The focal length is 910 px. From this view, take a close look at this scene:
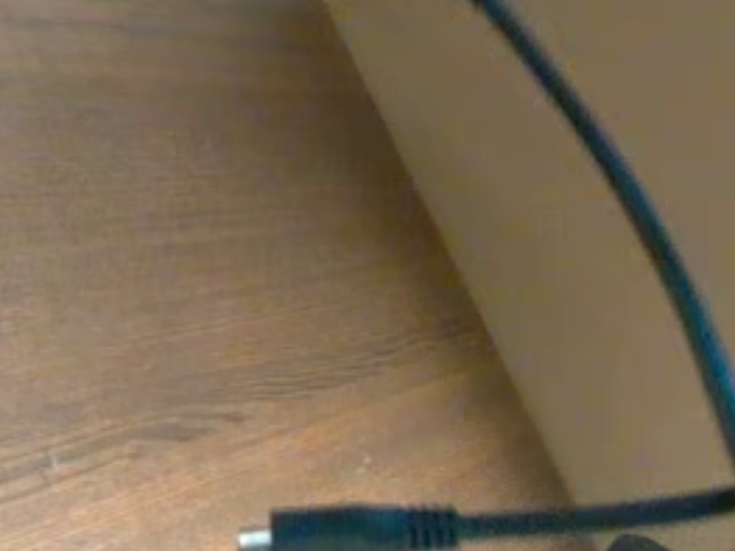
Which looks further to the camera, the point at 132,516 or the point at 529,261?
the point at 529,261

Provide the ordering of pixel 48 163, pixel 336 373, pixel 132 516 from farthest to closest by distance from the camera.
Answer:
pixel 336 373, pixel 48 163, pixel 132 516

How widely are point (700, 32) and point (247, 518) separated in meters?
0.547

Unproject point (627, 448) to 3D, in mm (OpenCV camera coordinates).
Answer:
(228, 155, 867)

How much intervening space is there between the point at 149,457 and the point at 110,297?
0.106 m

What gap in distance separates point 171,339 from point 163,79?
9.16 inches

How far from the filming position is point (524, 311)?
2.973 feet

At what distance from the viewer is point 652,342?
0.847m

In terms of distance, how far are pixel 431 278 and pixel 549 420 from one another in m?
0.175

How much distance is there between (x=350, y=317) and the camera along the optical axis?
75.9 centimetres

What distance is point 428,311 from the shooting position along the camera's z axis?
0.853m

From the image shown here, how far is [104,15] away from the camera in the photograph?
689mm

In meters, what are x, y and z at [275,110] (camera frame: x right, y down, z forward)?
(-0.085, -0.148, 0.812)

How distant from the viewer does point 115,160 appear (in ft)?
2.055

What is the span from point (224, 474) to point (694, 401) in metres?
0.448

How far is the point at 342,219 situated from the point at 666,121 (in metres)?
0.288

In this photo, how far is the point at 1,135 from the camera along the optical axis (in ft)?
1.826

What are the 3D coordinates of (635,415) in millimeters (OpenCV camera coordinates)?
(234, 124, 862)

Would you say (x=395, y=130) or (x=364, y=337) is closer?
(x=364, y=337)

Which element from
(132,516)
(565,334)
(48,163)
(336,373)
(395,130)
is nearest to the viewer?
(132,516)

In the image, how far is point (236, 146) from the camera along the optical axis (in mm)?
741

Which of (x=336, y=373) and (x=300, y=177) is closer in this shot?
(x=336, y=373)

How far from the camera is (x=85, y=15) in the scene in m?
0.671
